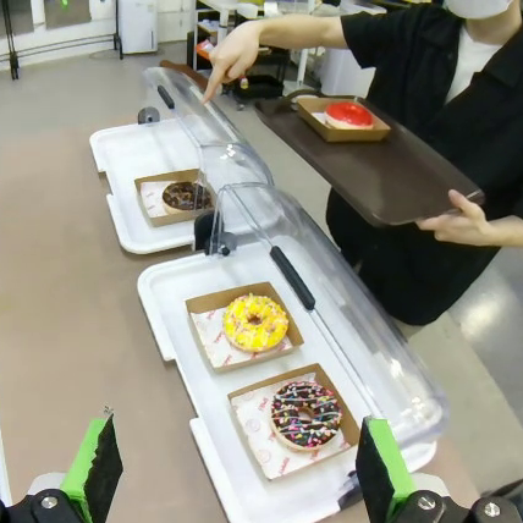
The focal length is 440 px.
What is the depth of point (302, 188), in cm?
243.4
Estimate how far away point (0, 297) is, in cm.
69.5
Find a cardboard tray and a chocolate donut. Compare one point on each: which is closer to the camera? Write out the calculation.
Cardboard tray: at (212, 302), depth ≈ 68.0 cm
Chocolate donut: at (304, 409), depth ≈ 54.9 cm
Compare the depths: 54.9 < 68.0
Closer: chocolate donut
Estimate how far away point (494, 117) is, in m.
0.515
